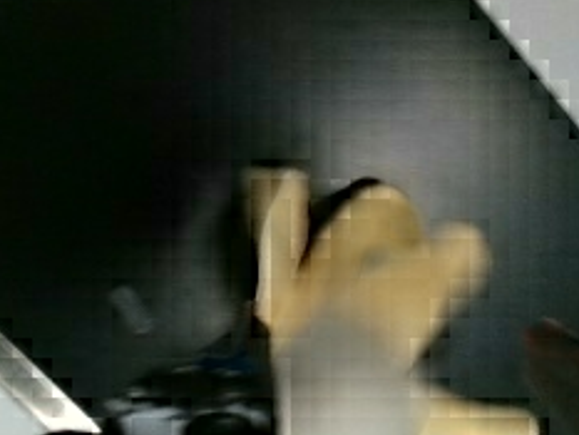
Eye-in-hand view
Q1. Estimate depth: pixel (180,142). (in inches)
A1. 15

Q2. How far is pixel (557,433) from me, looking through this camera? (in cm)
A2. 42

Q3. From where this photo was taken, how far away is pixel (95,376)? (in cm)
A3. 38

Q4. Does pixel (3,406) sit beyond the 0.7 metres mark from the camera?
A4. no

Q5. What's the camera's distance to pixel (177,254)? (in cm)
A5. 38

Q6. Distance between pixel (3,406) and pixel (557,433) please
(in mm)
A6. 288

